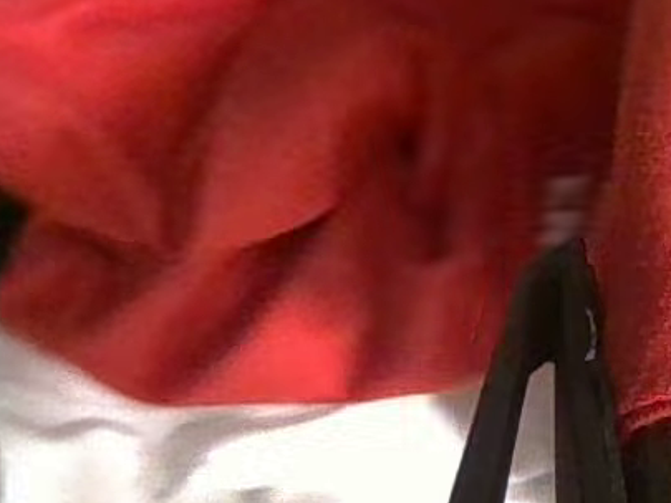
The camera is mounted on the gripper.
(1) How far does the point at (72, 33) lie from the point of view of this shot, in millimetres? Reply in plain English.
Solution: Depth: 272 millimeters.
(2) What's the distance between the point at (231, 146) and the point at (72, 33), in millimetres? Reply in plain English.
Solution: Approximately 44 millimeters.
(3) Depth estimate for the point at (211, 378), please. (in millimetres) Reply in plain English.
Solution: 295 millimeters, roughly.
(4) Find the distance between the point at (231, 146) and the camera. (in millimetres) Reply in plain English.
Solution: 274 millimeters.
